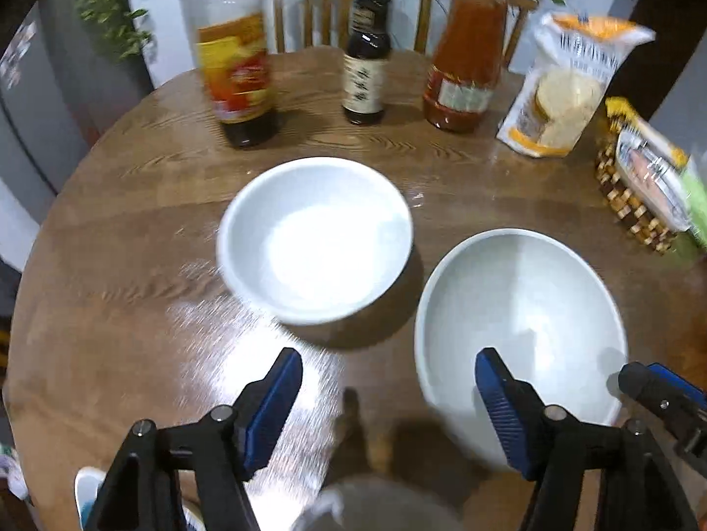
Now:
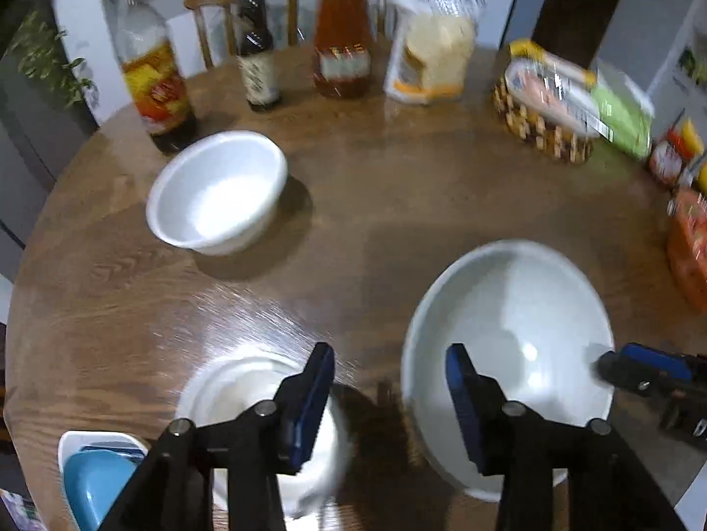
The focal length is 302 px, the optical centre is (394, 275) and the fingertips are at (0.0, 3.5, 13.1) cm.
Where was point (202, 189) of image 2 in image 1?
[292, 216]
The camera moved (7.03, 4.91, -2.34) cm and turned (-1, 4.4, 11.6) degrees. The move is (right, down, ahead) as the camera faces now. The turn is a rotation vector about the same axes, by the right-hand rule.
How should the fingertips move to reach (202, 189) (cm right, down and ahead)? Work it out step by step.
Match in image 1: (292, 216)
Lens distortion: too large to triangulate
Estimated depth: about 22.0 cm
Right of the camera: about -16.9 cm
Down from the camera: about -7.6 cm
Offset = (right, down, depth) - fingertips = (-16.9, -7.6, 22.0) - (0.0, 3.5, 13.1) = (-16.9, -11.1, 8.9) cm
Between the fingers? no
